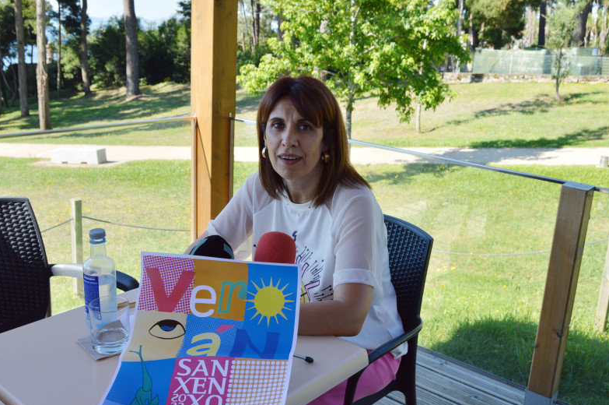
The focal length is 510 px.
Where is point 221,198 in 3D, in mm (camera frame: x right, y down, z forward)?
(-527, -22, 3255)

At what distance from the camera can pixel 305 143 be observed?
1.46 meters

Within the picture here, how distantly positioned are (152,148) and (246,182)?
3833 millimetres

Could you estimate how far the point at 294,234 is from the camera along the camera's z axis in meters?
1.52

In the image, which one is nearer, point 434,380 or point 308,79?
point 308,79

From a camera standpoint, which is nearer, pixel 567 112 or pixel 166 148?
pixel 166 148

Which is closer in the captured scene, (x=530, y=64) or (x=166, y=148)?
(x=166, y=148)

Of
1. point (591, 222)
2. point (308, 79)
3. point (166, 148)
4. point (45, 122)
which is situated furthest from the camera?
point (45, 122)

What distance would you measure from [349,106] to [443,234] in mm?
6998

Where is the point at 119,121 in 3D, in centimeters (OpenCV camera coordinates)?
(-665, -292, 1846)

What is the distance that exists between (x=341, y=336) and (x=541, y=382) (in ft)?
3.88

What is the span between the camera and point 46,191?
18.7ft

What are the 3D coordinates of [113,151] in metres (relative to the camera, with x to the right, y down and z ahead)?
(-2.12, -0.56, 5.70)

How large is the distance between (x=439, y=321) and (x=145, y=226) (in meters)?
4.29

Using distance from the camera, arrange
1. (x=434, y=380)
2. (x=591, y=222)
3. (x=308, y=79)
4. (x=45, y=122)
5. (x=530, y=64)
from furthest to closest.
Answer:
(x=530, y=64), (x=45, y=122), (x=434, y=380), (x=591, y=222), (x=308, y=79)

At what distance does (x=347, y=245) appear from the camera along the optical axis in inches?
51.2

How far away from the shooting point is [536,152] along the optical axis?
14500 millimetres

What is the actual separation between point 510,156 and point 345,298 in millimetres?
14067

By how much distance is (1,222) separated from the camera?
5.53 feet

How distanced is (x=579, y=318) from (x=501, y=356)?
0.44 m

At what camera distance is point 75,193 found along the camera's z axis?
575cm

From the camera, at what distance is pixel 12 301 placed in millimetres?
1683

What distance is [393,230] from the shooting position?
1.67 metres
